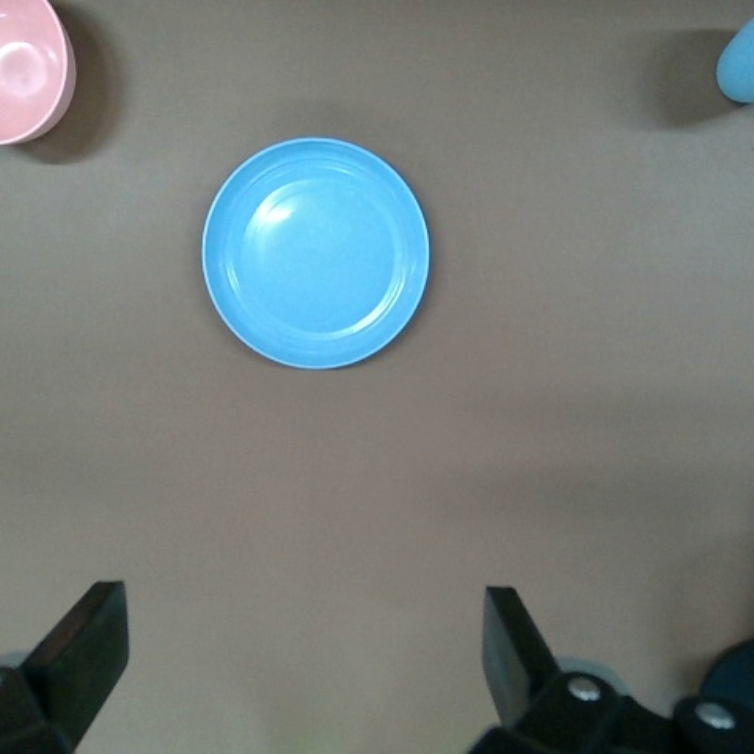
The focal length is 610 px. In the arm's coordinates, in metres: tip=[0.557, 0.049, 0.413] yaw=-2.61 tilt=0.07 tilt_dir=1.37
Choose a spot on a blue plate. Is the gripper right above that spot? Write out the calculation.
Blue plate: pixel (318, 250)
Where the gripper would land: (357, 367)
Offset right in the image ≈ -0.034 m
Offset up in the image ≈ 0.108 m
Image right, in the arm's axes = (cos(yaw), sin(yaw)) = (cos(-2.61), sin(-2.61)) = (-0.862, -0.507)
Image up, in the arm's axes = (-sin(yaw), cos(yaw)) = (0.507, -0.862)
Move = offset right × image right + offset up × image up = -0.034 × (-0.862, -0.507) + 0.108 × (0.507, -0.862) = (0.084, -0.076) m
Target = tip + move = (0.557, 0.049) + (0.084, -0.076) = (0.641, -0.027) m
Distance to move = √(0.084² + (-0.076)²) = 0.113 m
Lined up (within 0.02 m)? 0.113 ≥ 0.02, so no
